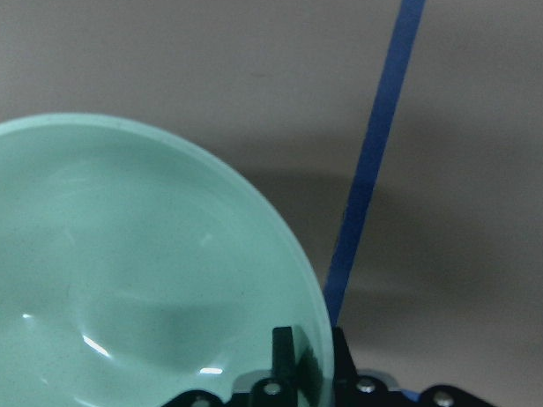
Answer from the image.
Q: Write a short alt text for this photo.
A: Pale green dish beside a blue line, seen from a gripper
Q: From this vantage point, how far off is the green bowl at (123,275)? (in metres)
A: 0.175
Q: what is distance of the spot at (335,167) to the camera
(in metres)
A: 0.180
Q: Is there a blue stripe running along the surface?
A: Yes, there is.
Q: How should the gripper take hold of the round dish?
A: Pinch it gently by the rim.
